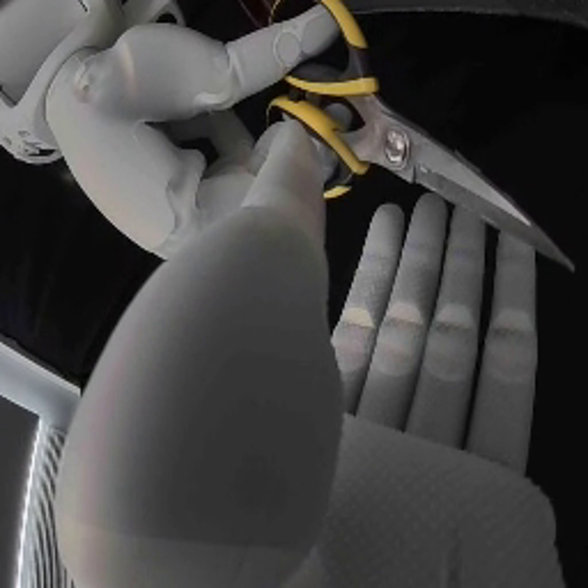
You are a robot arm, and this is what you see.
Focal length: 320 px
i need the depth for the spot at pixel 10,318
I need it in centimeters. 113.4 centimeters.
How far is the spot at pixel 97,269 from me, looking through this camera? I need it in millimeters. 1180 millimeters, roughly.
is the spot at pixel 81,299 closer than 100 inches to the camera Yes
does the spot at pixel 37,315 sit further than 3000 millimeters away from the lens No
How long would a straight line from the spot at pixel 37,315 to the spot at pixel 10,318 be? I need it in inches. They're about 6.5 inches apart.
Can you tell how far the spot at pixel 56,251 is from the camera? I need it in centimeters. The spot at pixel 56,251 sits about 107.2 centimeters away.
